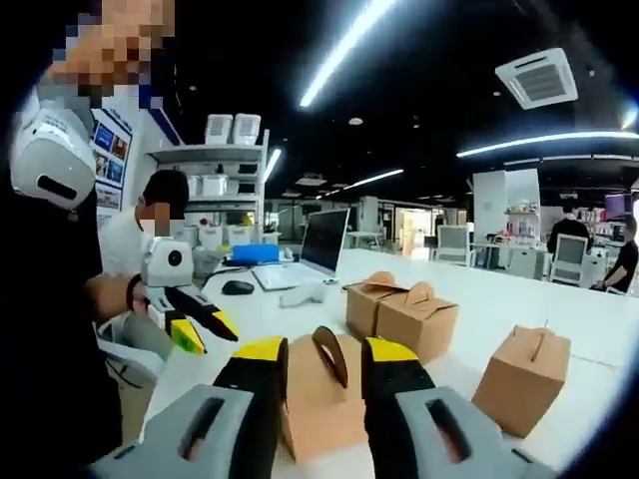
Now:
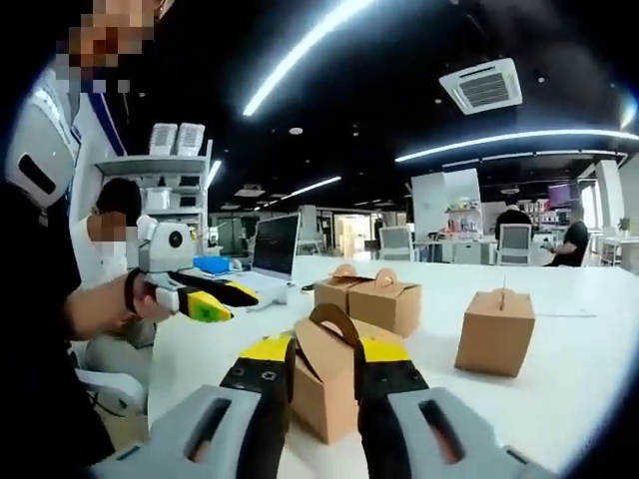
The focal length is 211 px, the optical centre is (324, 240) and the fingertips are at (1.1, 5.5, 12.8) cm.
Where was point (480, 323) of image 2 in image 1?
[505, 373]
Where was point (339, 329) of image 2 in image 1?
[332, 356]
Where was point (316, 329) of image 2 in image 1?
[312, 350]
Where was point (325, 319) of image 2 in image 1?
[322, 343]
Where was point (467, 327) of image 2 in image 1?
[491, 374]
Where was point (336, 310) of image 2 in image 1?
[331, 337]
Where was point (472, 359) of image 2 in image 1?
[486, 408]
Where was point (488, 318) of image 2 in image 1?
[515, 369]
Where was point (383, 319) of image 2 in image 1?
[406, 341]
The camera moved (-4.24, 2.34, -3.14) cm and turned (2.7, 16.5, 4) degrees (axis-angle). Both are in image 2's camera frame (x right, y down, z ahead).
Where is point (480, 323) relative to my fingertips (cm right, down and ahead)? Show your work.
Match in image 1: (505, 373)
Lens distortion: too large to triangulate
Estimated depth ≈ 18.1 cm
Right of the camera ≈ 18.2 cm
Down from the camera ≈ 9.7 cm
Offset = (right, down, depth) − fingertips = (18.2, 9.7, 18.1) − (1.1, 5.5, 12.8) = (17.1, 4.2, 5.3) cm
Would the fingertips close on that exact spot? no
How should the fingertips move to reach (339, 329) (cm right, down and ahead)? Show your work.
Match in image 1: (332, 356)
Lens distortion: large, but it has little effect on this depth
Corrected for the turn = (332, 356) rotated by (-2.7, -16.5, -4) degrees = (279, 374)
Shift in x = 279 − 339 = -60 px
Pixels from centre = 279 − 324 = -45 px
Depth = (focal length × move right − pixels from centre × move ahead) / shift = (211 × (-4.24) − (-45) × (-3.14)) / (-60) = (-894.64 − 141.3) / (-60) = -1035.94 / (-60) = 17.3 cm
Right of the camera ≈ 1.4 cm
Down from the camera ≈ 7.8 cm
Offset = (right, down, depth) − fingertips = (1.4, 7.8, 17.3) − (1.1, 5.5, 12.8) = (0.3, 2.3, 4.5) cm
Would the fingertips close on that exact spot? no
